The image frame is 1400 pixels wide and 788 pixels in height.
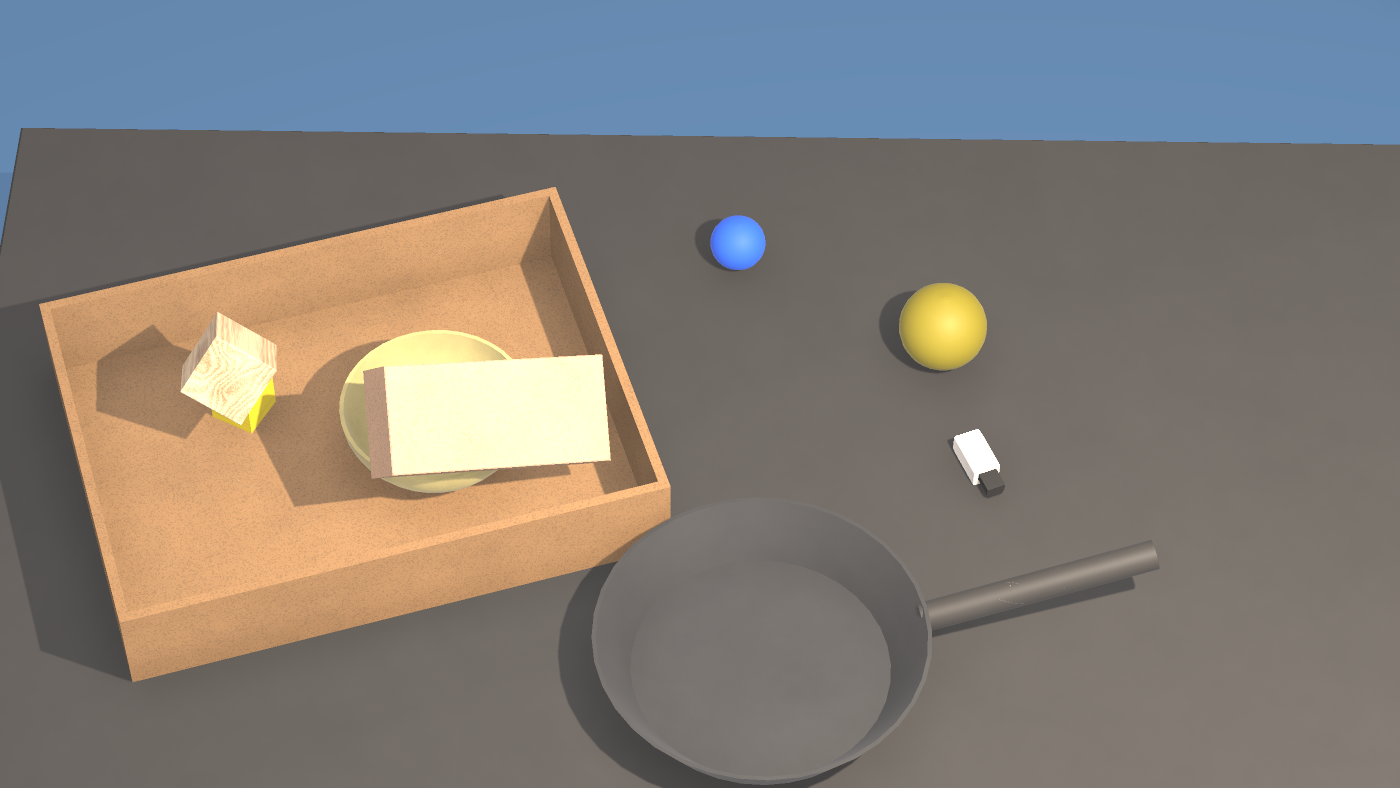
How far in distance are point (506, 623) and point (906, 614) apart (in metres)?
0.288

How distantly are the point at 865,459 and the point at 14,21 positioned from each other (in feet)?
5.991

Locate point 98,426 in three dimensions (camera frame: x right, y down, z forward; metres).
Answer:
(-0.452, 0.024, 2.561)

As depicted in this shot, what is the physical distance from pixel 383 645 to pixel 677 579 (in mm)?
218

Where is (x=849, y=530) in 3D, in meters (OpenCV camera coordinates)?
(0.108, 0.099, 2.462)

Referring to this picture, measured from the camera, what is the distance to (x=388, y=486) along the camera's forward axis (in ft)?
8.297

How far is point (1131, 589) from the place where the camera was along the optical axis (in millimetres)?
2481

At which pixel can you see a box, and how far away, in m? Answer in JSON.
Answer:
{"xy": [486, 415], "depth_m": 2.434}

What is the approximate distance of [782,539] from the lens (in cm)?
248.2

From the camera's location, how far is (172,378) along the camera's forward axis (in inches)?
101.97

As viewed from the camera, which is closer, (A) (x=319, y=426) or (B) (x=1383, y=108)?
(A) (x=319, y=426)

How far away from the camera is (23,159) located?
107.49 inches

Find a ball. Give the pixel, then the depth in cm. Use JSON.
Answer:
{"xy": [943, 326], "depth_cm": 255.6}

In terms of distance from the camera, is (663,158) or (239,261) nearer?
(239,261)

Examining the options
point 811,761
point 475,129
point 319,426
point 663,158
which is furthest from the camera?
point 475,129

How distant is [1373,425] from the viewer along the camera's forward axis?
2577 mm

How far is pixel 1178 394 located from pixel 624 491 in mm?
451

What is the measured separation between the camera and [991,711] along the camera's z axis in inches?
95.08

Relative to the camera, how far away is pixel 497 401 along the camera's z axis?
8.001 ft
